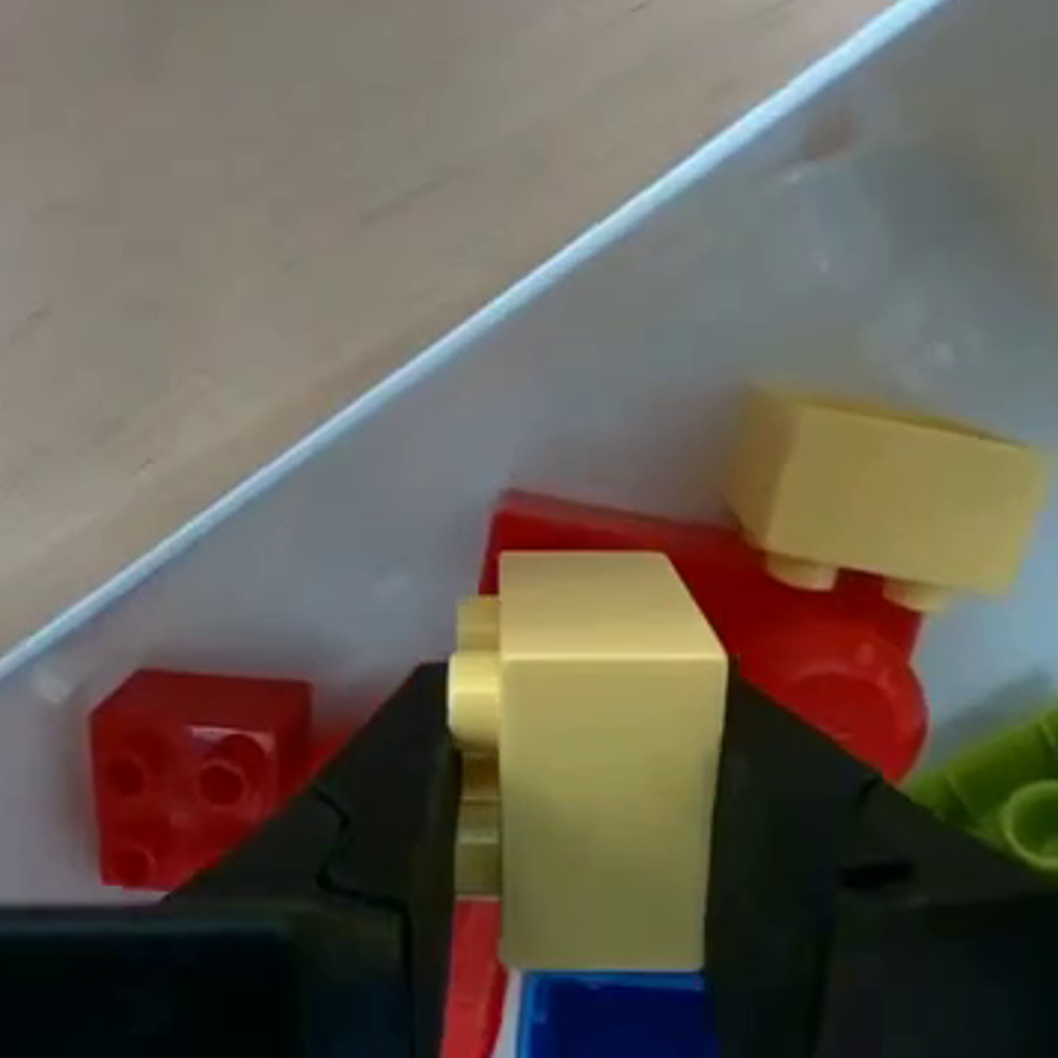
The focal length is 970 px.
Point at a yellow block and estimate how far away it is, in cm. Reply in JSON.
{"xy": [607, 702], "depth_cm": 8.5}
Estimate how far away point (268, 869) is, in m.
0.062
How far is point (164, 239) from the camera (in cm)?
15.7
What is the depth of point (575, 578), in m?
0.110
